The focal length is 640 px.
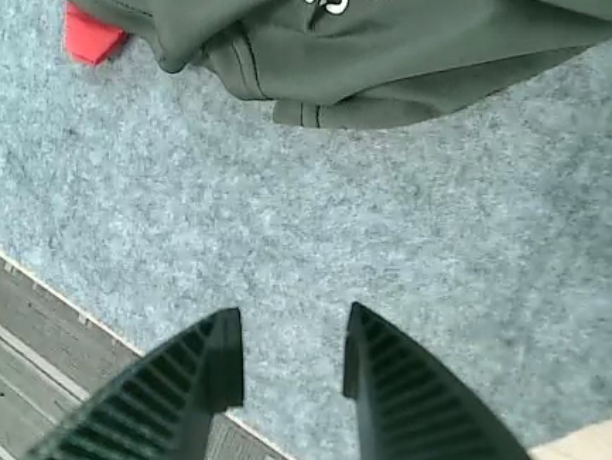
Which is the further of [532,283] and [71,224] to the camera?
[71,224]

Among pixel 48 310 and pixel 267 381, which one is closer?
pixel 267 381

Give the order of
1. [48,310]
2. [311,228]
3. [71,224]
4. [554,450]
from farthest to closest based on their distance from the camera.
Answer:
[48,310], [71,224], [311,228], [554,450]

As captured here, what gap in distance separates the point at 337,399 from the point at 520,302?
0.08 metres

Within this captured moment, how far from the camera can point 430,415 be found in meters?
0.10

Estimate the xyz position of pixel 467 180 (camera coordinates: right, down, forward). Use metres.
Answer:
(0.056, -0.017, 0.224)

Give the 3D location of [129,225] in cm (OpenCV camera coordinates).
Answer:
(-8.1, -0.2, 28.9)

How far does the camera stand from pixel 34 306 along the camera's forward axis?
1168 millimetres

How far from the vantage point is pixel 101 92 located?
0.968ft

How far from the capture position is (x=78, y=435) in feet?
0.31

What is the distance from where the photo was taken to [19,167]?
32.0 centimetres

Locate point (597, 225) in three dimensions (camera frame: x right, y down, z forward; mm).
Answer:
(92, -1, 206)

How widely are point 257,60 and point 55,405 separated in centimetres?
108.2

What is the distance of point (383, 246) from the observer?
0.24 metres

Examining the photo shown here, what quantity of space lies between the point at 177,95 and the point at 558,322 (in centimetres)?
17.6

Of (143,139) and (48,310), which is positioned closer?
(143,139)

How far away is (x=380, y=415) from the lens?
103 mm

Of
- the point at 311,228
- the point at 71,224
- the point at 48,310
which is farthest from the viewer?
the point at 48,310

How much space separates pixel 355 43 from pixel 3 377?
1208mm

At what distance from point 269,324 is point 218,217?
50mm

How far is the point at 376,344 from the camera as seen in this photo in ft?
0.40

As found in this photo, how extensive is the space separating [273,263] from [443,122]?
86 millimetres

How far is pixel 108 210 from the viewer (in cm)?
29.4
